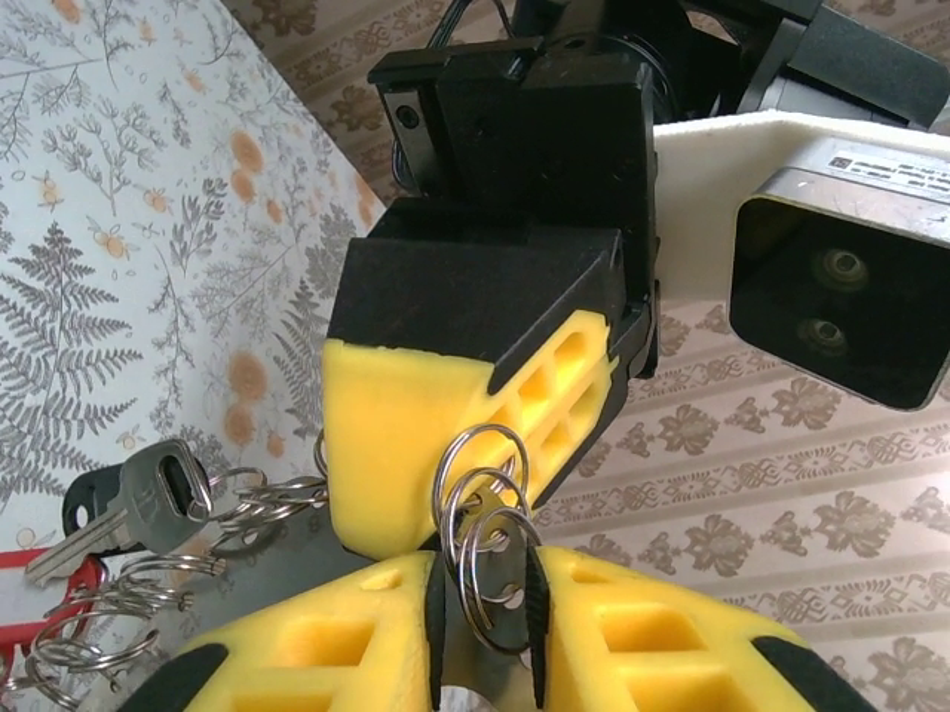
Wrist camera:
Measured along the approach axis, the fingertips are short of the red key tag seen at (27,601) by 12.8 centimetres.
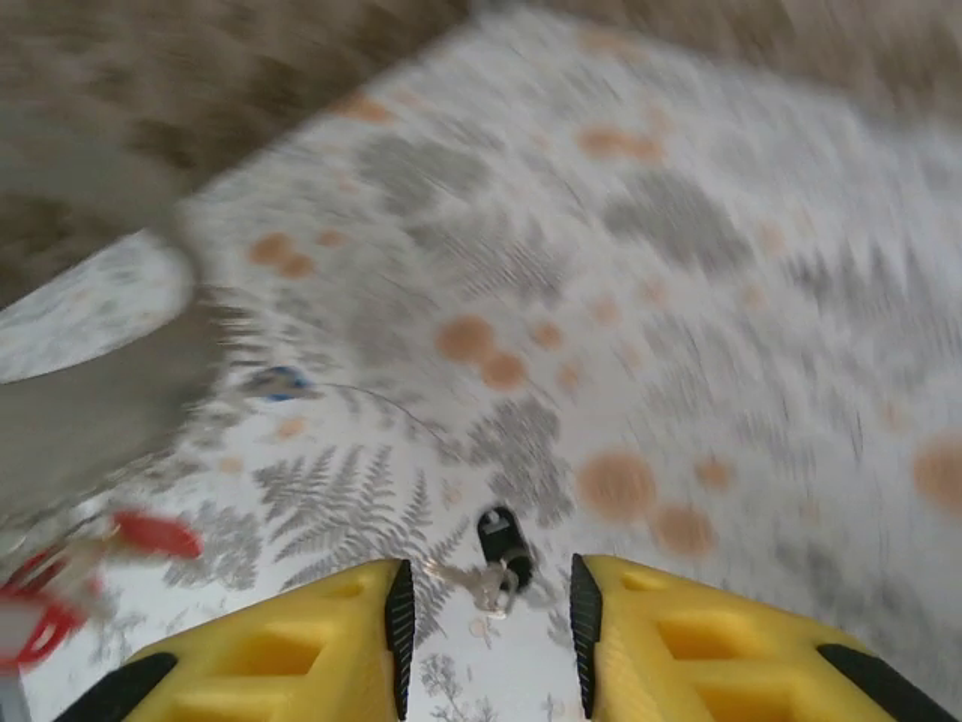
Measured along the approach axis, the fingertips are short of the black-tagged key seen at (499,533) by 18.1 centimetres.
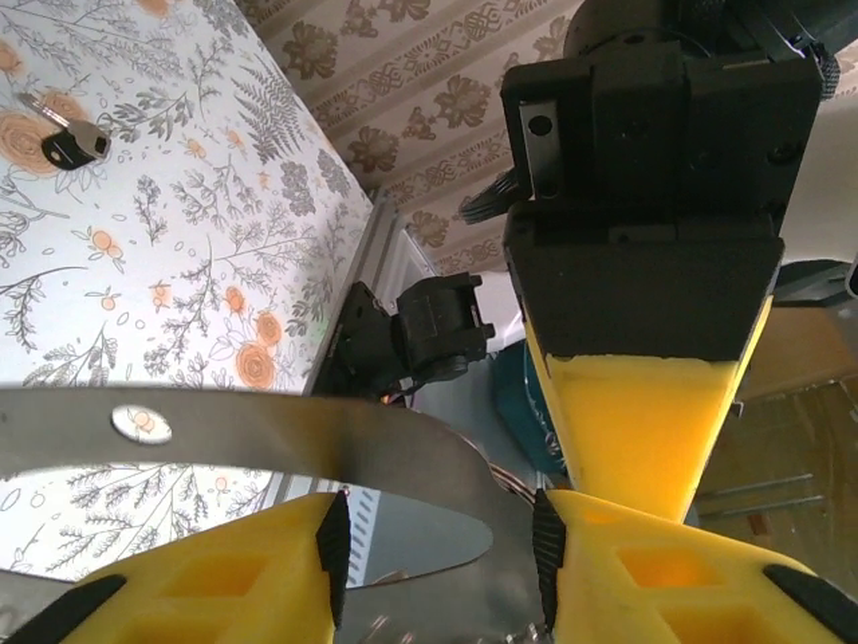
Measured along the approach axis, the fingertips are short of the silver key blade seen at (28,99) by 27.1 centimetres.
